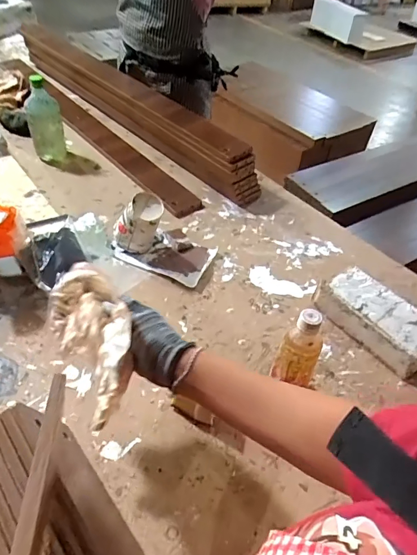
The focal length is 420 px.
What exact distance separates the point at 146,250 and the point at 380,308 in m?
0.48

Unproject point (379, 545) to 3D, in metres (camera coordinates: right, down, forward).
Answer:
(0.083, 0.130, 0.205)

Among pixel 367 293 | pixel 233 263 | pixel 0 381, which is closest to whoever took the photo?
pixel 0 381

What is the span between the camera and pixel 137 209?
31.30 inches

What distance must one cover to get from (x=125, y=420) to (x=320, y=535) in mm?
449

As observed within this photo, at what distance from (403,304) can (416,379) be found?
134mm

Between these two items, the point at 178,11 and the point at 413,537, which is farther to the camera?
the point at 178,11

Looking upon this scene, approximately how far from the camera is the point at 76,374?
67.4 cm

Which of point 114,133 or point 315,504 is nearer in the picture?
point 315,504

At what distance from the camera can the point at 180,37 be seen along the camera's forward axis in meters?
1.37

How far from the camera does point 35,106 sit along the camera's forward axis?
1040 mm

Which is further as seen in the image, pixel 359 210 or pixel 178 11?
pixel 359 210

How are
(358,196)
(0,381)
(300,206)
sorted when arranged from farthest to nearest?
(358,196) → (300,206) → (0,381)

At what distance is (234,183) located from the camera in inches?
39.97

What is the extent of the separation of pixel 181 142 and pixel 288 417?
0.85 metres

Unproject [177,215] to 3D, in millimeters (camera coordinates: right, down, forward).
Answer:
(-75, -150, 1018)

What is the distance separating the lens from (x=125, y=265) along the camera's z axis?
2.874 feet

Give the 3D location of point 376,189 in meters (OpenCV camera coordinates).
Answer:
(0.901, -0.471, 2.271)

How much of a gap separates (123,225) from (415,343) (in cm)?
57.6

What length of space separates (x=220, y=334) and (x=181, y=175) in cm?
51.6

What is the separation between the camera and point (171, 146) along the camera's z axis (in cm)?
117.2

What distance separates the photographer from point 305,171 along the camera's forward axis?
2.12 m

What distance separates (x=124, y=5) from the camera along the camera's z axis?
1.35 meters
